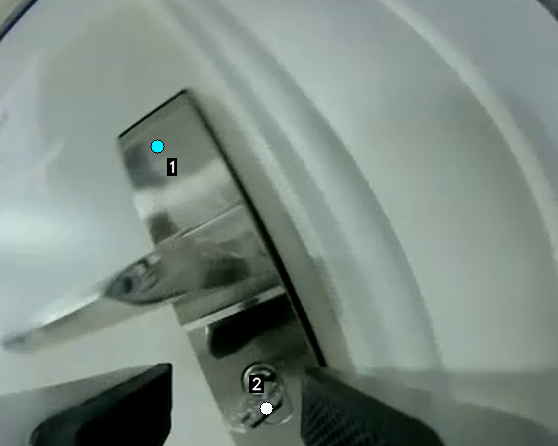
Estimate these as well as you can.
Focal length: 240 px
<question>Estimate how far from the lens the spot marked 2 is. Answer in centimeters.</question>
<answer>11.8</answer>
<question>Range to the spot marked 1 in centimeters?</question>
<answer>15.7</answer>
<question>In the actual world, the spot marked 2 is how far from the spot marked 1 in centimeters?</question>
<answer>18.6</answer>
